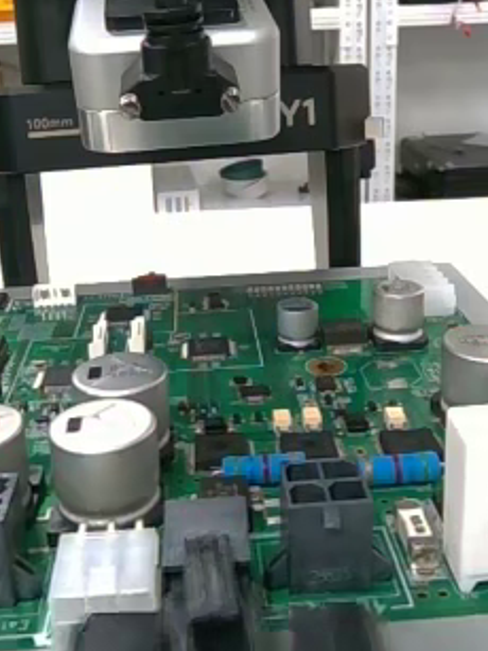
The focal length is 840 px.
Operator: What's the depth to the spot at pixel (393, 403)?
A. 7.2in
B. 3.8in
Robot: A
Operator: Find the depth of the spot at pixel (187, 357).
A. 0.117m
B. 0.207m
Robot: B
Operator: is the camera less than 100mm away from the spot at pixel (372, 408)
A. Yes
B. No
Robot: B
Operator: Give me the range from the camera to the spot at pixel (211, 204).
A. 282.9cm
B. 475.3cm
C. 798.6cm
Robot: A
